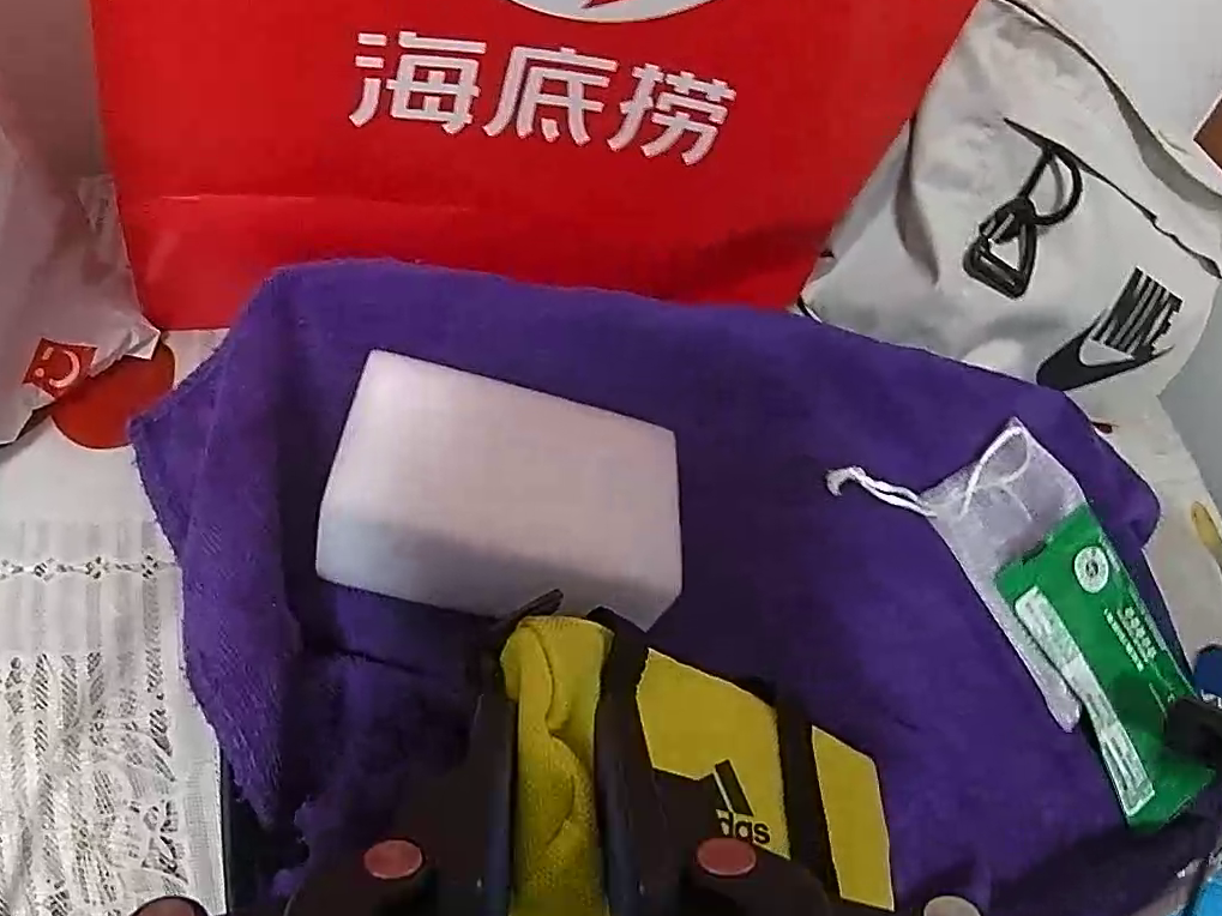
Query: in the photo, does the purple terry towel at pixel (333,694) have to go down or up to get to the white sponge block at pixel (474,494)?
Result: Up.
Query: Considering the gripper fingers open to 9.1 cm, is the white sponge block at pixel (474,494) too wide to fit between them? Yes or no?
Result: No.
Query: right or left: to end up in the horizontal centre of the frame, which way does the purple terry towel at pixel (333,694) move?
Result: Right.
